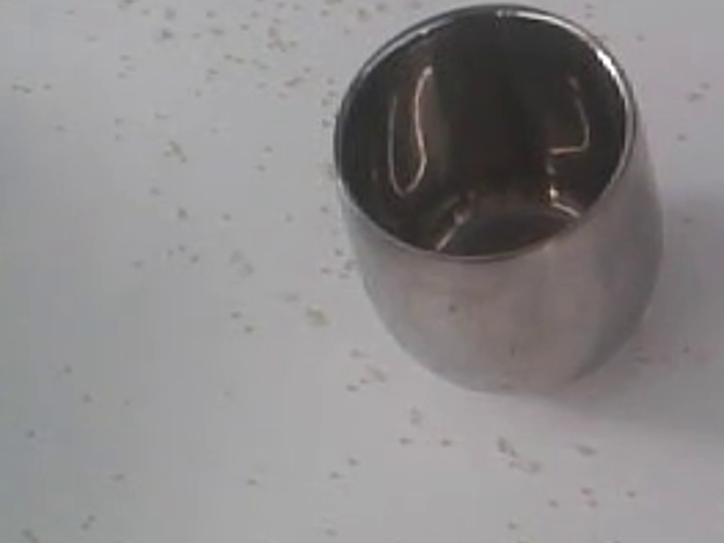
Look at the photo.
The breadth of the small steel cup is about 7 cm.
